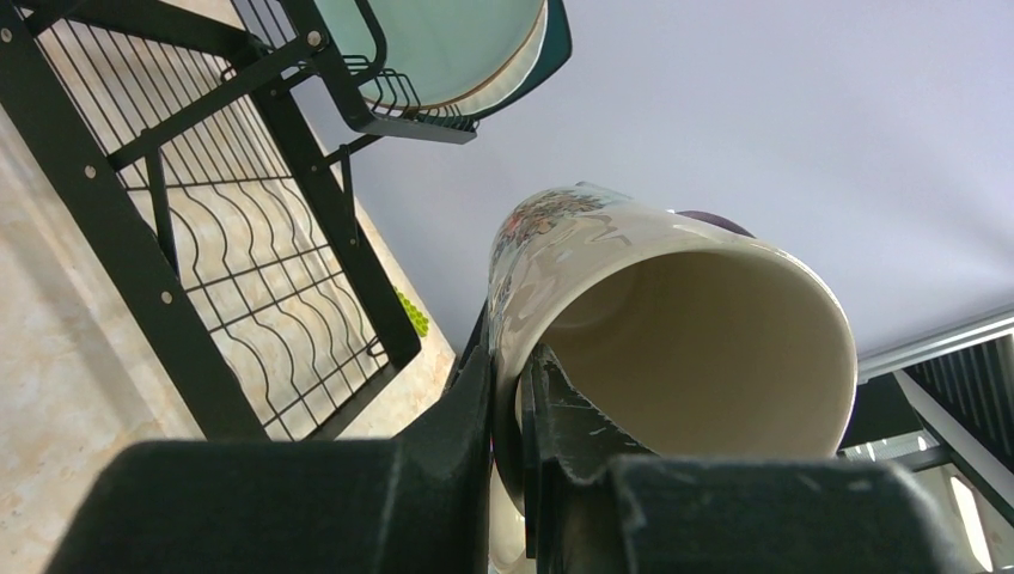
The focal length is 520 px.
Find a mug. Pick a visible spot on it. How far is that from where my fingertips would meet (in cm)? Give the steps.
Where the fingertips would meet: at (515, 354), depth ≈ 14.9 cm
Mug: at (691, 325), depth ≈ 18.5 cm
Forward = object depth − fingertip depth = 18.5 − 14.9 = 3.6 cm
Right of the fingertips ≈ 6.3 cm
Down from the fingertips ≈ -0.5 cm
Straight-line distance = √(forward² + right² + down²) = √(3.6² + 6.3² + (-0.5)²) = 7.3 cm
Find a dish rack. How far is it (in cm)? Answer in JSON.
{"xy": [146, 98], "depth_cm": 47.9}
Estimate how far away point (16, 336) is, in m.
0.317
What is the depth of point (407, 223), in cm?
86.4
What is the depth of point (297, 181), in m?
0.611
